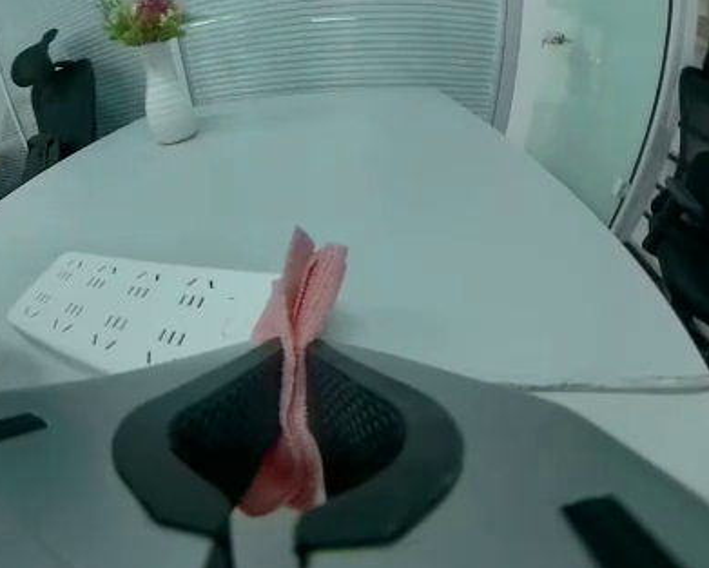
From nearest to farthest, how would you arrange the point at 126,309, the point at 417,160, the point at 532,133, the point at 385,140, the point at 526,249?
1. the point at 126,309
2. the point at 526,249
3. the point at 417,160
4. the point at 385,140
5. the point at 532,133

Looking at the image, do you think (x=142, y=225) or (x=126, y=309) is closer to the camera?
(x=126, y=309)

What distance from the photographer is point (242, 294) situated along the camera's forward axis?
0.16 metres

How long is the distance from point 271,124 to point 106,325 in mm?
490

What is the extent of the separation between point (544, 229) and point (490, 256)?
0.08 meters

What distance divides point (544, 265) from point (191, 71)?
41.52 inches

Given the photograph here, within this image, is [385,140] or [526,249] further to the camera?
[385,140]

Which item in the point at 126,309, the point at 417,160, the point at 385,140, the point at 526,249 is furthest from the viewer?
the point at 385,140

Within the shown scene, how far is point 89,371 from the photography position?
119 mm

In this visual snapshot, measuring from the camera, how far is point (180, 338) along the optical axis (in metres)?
0.13

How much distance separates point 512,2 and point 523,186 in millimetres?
843

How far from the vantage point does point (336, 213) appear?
0.854 ft

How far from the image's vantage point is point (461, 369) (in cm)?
16.3

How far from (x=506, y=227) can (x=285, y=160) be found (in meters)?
0.29

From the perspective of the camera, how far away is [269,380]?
97 millimetres

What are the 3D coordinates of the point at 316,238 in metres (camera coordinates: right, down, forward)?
(-0.033, -0.039, 0.235)

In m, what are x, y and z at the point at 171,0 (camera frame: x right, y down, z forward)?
(-0.302, -0.472, 0.234)

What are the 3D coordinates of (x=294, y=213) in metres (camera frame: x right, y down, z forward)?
(-0.059, -0.069, 0.261)

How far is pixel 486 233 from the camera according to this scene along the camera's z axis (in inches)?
9.56

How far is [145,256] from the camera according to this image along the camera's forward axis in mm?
210

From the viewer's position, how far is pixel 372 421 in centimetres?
7.8

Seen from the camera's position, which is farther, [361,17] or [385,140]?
[361,17]

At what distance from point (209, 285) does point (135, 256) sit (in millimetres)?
129
